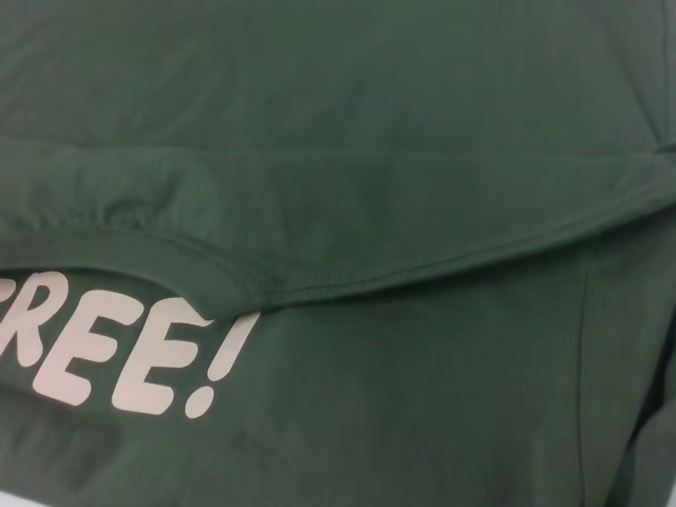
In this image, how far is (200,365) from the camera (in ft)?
0.86

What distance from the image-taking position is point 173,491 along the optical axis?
0.23 metres

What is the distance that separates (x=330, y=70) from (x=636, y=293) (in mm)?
205

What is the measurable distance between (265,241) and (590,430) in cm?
15.8

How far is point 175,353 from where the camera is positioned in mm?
268

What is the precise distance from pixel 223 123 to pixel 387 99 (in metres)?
0.09

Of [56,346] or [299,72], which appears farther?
[299,72]

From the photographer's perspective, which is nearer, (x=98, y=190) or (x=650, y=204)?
(x=650, y=204)

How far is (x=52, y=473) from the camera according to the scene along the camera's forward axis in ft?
0.83

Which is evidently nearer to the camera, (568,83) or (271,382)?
(271,382)

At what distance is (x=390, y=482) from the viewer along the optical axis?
0.705 feet

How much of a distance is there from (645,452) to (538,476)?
34 mm

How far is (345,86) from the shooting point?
0.34 metres

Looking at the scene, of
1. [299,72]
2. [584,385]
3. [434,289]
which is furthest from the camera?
[299,72]

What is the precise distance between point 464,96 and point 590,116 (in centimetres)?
6.1

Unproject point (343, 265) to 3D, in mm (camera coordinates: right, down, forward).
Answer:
(0, 5, 275)

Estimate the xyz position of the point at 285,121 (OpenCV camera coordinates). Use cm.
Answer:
(-3.1, -7.1, 34.2)

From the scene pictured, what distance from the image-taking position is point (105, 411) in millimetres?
261

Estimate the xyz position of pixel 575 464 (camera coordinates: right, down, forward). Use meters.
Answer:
(0.073, 0.066, 0.204)

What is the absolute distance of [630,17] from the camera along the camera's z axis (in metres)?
0.32

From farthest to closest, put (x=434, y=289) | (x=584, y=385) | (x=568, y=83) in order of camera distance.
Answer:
(x=568, y=83) > (x=434, y=289) > (x=584, y=385)

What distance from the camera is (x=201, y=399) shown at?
0.25 metres

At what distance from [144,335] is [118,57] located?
0.23 m
